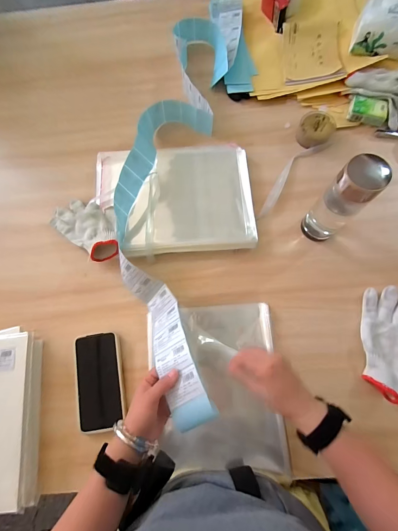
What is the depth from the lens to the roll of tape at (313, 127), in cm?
62.0
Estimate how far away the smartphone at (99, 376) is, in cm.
49.6
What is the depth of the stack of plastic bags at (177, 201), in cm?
58.8
